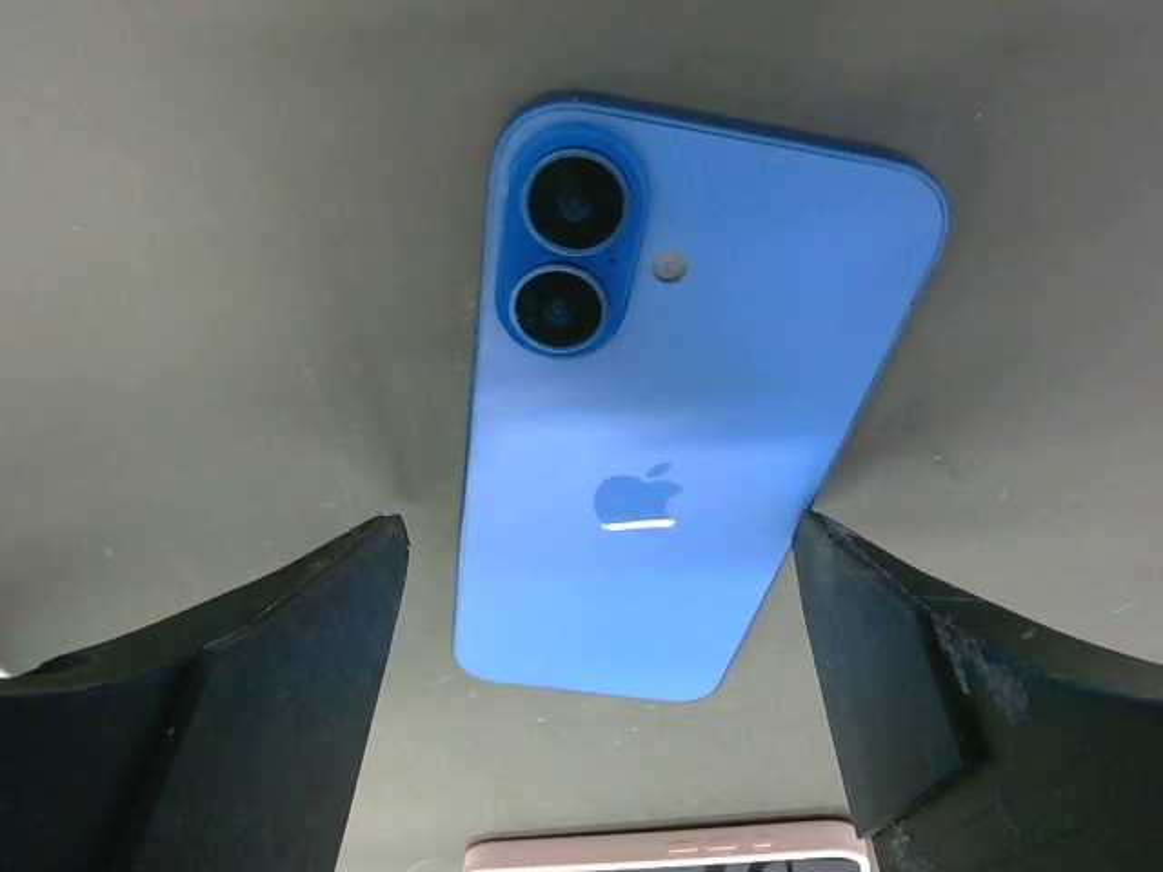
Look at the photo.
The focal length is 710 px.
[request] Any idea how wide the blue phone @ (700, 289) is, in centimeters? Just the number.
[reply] 7.2
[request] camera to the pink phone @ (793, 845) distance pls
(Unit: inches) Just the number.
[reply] 9.6
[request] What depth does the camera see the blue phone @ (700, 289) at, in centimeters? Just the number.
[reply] 11.7
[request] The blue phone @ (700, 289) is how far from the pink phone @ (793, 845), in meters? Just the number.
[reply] 0.216
